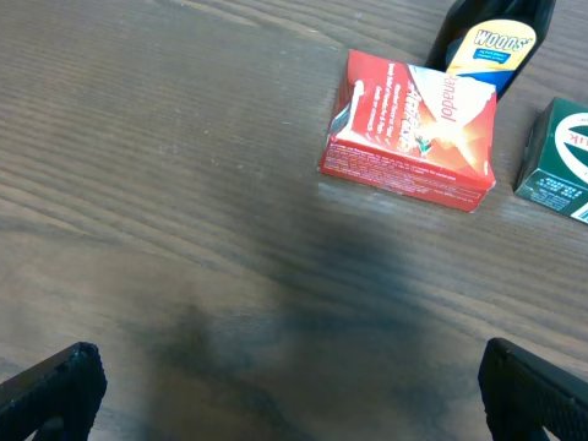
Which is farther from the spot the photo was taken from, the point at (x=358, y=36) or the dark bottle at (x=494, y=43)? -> the point at (x=358, y=36)
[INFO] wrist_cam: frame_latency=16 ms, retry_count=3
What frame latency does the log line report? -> The log line reports a frame latency of 16 ms.
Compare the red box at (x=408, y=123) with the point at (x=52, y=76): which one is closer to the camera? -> the red box at (x=408, y=123)
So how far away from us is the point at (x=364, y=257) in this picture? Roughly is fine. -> roughly 202 mm
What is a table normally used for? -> It gives people a flat surface to put things on, such as for eating or working.
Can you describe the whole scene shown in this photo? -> A wooden surface with visible grain fills the view, with a red box, a dark bottle with a yellow and blue label, and a dark green box grouped toward the upper right. Black gripper fingers reach in from the lower left and lower right corners. Much of the surface is empty, with soft shadows across it.
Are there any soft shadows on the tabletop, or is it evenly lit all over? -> Soft shadows are visible
